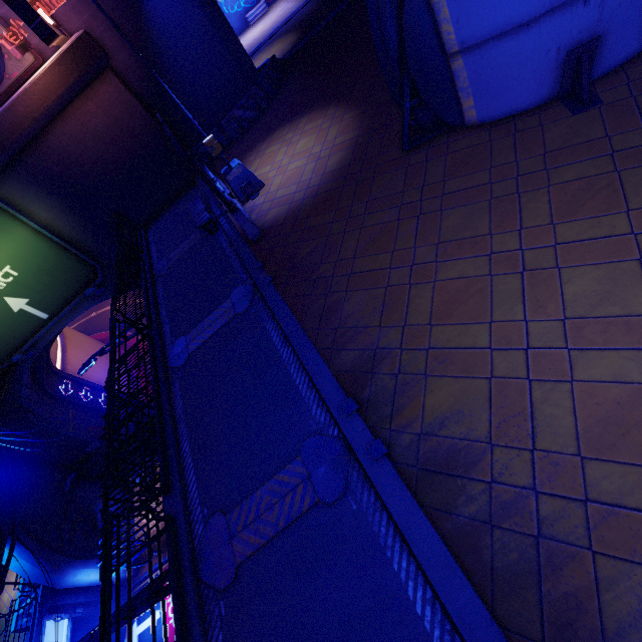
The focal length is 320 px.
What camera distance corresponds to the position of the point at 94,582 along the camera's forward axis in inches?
770

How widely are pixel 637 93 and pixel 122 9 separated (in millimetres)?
18078

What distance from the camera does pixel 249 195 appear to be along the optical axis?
1102cm

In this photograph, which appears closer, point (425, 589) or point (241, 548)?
point (425, 589)

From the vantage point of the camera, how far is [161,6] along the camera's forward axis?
44.9 feet

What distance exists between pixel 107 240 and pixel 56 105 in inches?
211

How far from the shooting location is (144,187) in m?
14.7

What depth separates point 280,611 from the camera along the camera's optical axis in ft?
14.3

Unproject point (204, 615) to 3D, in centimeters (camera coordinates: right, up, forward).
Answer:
(-176, -444, 484)

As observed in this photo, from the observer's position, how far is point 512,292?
4.90 metres

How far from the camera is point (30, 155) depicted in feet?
40.8

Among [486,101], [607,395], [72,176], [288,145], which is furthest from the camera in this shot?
[72,176]

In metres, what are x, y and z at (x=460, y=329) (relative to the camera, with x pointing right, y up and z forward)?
(2.18, -0.13, 5.00)

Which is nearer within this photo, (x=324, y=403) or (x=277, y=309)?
(x=324, y=403)

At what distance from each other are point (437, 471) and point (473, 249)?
372 cm

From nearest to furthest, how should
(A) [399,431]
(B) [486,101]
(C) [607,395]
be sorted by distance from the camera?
(C) [607,395], (A) [399,431], (B) [486,101]

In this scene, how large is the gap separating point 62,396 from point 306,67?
25.2 meters

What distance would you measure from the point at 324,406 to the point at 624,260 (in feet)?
15.9

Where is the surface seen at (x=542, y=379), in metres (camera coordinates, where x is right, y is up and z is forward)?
(2.84, -0.75, 4.12)

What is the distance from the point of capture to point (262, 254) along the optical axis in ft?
29.4

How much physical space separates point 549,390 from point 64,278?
18.5 metres

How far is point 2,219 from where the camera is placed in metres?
12.7

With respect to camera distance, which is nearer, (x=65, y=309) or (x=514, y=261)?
(x=514, y=261)
